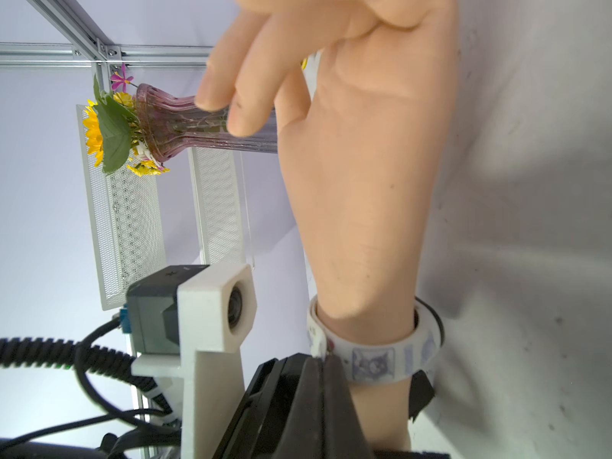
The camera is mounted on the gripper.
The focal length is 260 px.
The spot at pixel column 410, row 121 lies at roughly 65 mm from the camera.
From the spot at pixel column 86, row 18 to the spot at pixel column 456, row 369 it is 743 mm.
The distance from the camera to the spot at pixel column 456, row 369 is 115 mm.
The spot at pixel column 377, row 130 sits 69 mm from the camera.
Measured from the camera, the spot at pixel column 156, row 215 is 584 mm away.
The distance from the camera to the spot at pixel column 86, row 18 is 493 mm.
